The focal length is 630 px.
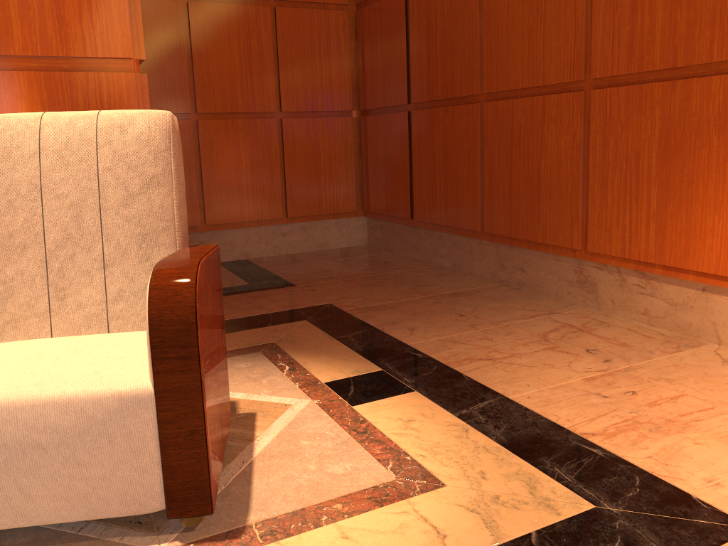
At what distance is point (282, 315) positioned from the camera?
3.19 m

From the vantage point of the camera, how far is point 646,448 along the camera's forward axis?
5.61 feet

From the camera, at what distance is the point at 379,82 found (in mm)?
4664

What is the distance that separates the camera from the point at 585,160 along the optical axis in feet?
9.80

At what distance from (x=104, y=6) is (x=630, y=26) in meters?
2.08

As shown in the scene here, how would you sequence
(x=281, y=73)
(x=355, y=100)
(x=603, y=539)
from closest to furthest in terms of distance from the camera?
(x=603, y=539) < (x=281, y=73) < (x=355, y=100)

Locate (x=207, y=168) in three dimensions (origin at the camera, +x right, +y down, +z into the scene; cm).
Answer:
(-112, -57, 453)

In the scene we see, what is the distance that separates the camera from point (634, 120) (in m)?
2.69

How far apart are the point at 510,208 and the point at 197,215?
2.27 meters

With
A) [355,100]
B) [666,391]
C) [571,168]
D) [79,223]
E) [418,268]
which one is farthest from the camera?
[355,100]

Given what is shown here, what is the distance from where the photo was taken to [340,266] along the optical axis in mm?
4386

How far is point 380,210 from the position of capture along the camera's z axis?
4.87m

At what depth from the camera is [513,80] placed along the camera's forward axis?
132 inches

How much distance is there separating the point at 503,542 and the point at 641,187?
185 cm

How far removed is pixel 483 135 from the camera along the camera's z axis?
11.9 feet

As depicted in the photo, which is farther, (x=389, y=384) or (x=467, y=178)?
(x=467, y=178)

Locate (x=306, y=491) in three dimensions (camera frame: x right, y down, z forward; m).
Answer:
(-0.14, 0.61, 1.57)

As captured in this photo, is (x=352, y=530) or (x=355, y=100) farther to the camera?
(x=355, y=100)

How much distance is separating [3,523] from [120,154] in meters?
0.92

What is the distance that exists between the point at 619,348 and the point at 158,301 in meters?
1.89

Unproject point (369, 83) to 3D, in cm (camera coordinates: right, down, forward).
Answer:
(4, -125, 481)

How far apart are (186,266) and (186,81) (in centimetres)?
332

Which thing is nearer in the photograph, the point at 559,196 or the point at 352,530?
the point at 352,530
